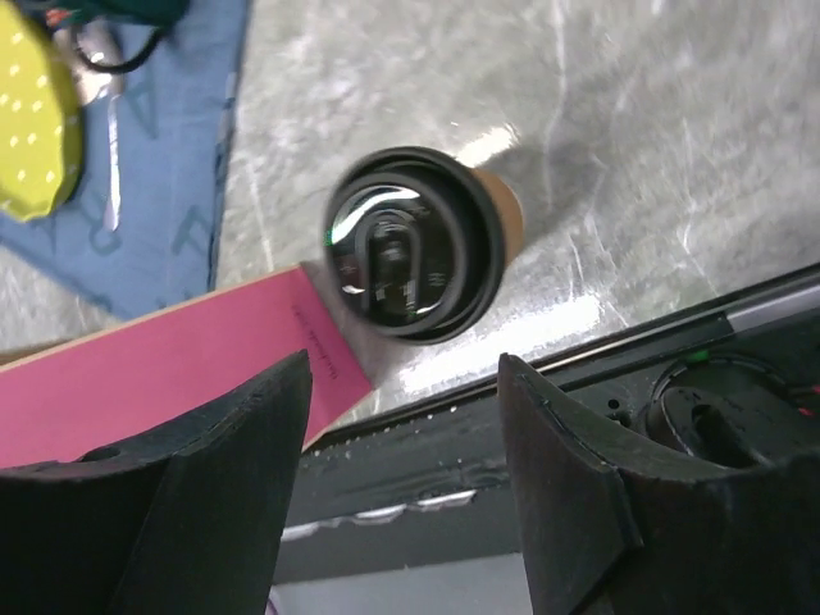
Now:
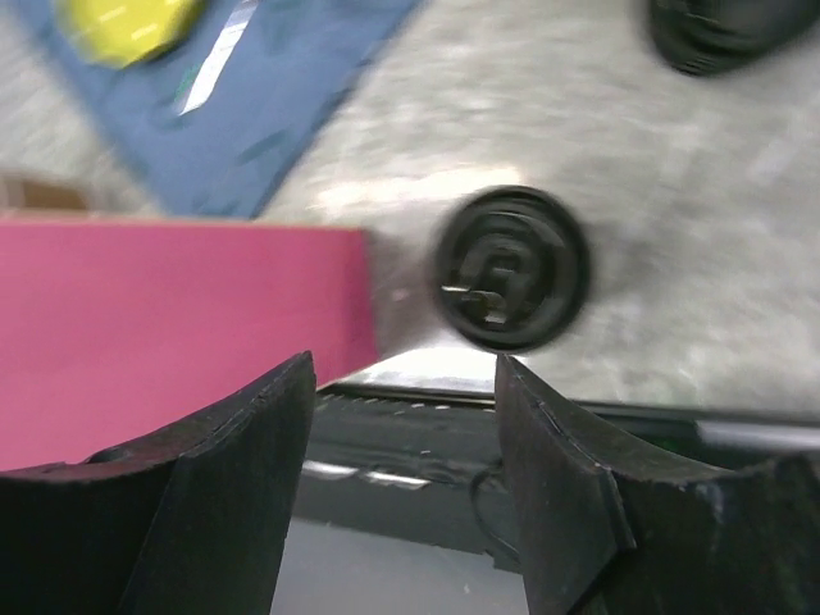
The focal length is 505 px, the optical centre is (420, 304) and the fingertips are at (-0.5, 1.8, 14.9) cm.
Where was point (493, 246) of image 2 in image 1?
[369, 230]
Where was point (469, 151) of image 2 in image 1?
[358, 139]
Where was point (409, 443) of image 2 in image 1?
[441, 458]
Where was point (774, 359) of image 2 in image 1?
[777, 203]
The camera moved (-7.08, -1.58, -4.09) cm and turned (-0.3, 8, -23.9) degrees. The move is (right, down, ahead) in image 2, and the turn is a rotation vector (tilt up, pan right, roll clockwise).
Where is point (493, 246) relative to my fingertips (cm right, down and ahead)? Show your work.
Match in image 1: (369, 230)
Lens distortion: small
Without the rotation = (369, 230) rotated by (0.3, -8, 23.9) degrees = (334, 197)
Parallax in x = 334 - 493 = -159 px
Pixels from centre = 334 - 420 = -86 px
Depth = (focal length * move right - pixels from centre * move ahead) / parallax = (505 * (-7.08) - (-86) * (-4.09)) / (-159) = (-3575.4 - 351.74) / (-159) = -3927.14 / (-159) = 24.7 cm
Right of the camera = (x - centre x) * depth / focal length = (493 - 420) * 24.7 / 505 = 3.6 cm
Down from the camera = (y - centre y) * depth / focal length = (246 - 304) * 24.7 / 505 = -2.8 cm
From the fingertips = (right, down, depth) - fingertips = (3.6, -2.8, 24.7) - (-0.5, 1.8, 14.9) = (4.1, -4.6, 9.8) cm
Would closing now pinch that exact spot? no
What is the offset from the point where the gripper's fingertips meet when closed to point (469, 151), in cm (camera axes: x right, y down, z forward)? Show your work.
Match in image 1: (358, 139)
Lens distortion: small
Without the rotation = (358, 139) rotated by (0.3, -8, 23.9) degrees = (362, 107)
Parallax in x = 362 - 469 = -107 px
Pixels from centre = 362 - 420 = -58 px
Depth = (focal length * move right - pixels from centre * move ahead) / parallax = (505 * (-7.08) - (-58) * (-4.09)) / (-107) = (-3575.4 - 237.22) / (-107) = -3812.62 / (-107) = 35.6 cm
Right of the camera = (x - centre x) * depth / focal length = (469 - 420) * 35.6 / 505 = 3.5 cm
Down from the camera = (y - centre y) * depth / focal length = (151 - 304) * 35.6 / 505 = -10.8 cm
From the fingertips = (right, down, depth) - fingertips = (3.5, -10.8, 35.6) - (-0.5, 1.8, 14.9) = (4.0, -12.6, 20.7) cm
Would closing now pinch that exact spot? no
